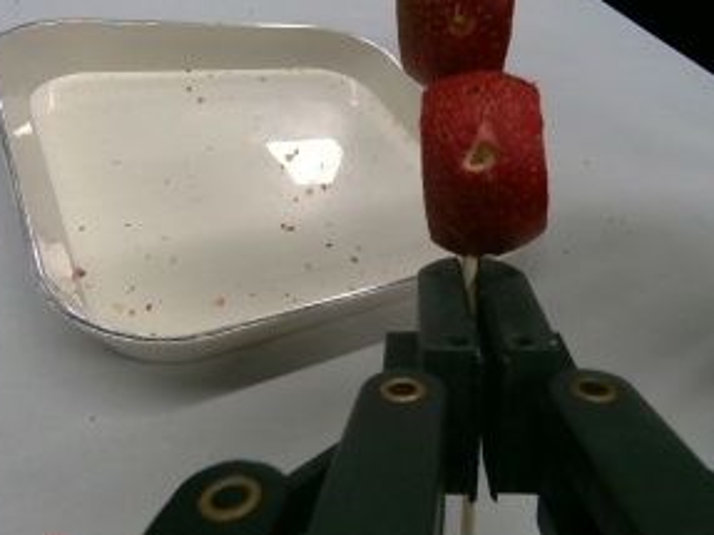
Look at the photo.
What's the depth to the surface at (113, 409)?
(A) 13 cm
(B) 6 cm

(A)

Relative to the camera, is the surface at (185, 200) nearer than the surface at (429, 73)?
(A) Yes
(B) No

(B)

Is the distance from the camera to the surface at (242, 70) greater than the distance to the surface at (195, 222)?
(A) No
(B) Yes

(B)

4.3 cm: is the surface at (371, 411) farther than that from the camera?
(A) No
(B) Yes

(B)

Tell me the distance from the viewpoint to the surface at (593, 414).
(A) 6 cm
(B) 3 cm

(A)

What's the distance between the surface at (242, 70) and the surface at (371, 411)?
(A) 6 cm
(B) 11 cm
(C) 39 cm
(D) 21 cm

(D)

